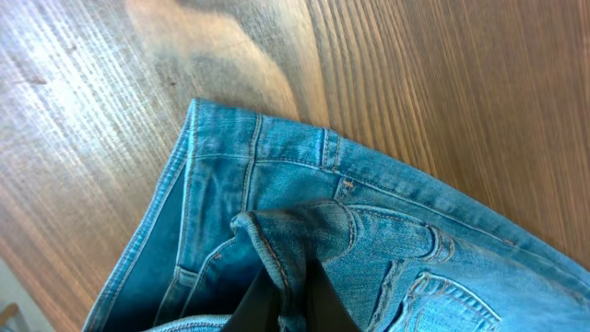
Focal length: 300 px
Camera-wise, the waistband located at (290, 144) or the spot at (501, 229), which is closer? The waistband located at (290, 144)
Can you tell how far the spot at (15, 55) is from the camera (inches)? 6.7 in
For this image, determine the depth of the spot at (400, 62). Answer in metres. 0.193 m
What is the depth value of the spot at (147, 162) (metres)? 0.191 m
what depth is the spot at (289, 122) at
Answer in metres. 0.188 m
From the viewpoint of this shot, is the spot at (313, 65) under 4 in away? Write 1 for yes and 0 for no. 0
